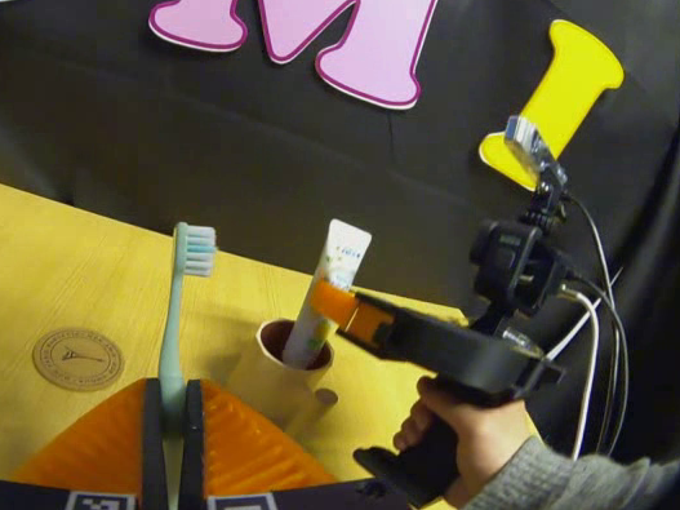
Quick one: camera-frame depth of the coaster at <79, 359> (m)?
approx. 0.34 metres
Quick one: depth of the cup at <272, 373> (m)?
approx. 0.34 metres
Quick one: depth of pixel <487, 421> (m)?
approx. 0.22 metres
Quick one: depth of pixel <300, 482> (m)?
approx. 0.09 metres
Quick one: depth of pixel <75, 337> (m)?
approx. 0.36 metres
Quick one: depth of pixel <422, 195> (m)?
approx. 0.65 metres
